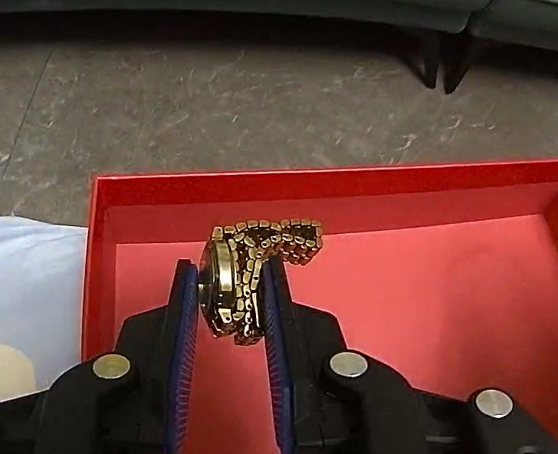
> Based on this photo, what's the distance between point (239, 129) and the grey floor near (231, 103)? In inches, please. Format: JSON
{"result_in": 2.3}
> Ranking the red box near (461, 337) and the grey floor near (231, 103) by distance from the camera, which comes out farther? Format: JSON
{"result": "grey floor"}
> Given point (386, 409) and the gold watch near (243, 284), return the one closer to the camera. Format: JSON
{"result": "point (386, 409)"}
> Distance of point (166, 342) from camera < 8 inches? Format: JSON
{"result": true}
